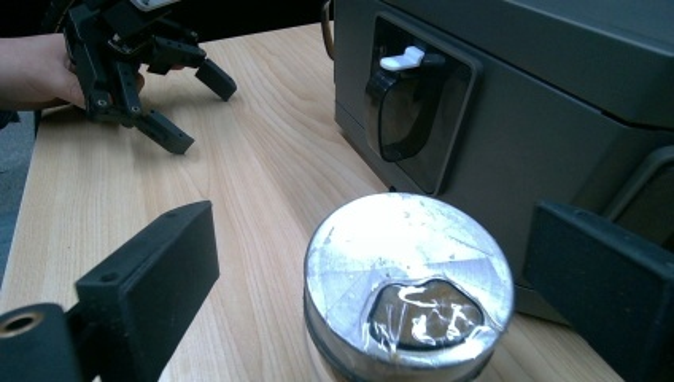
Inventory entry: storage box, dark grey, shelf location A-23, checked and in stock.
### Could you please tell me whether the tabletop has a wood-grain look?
Yes, it does.

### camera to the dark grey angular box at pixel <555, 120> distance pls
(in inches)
5.2 inches

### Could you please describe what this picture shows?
A round container with a silver top stands between two dark gripper fingers on a wood-grain table, beside a large dark grey box, with a hand and another black gripper in the background.

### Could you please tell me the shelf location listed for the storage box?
The listed shelf location is A-23.

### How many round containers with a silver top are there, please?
Just one.

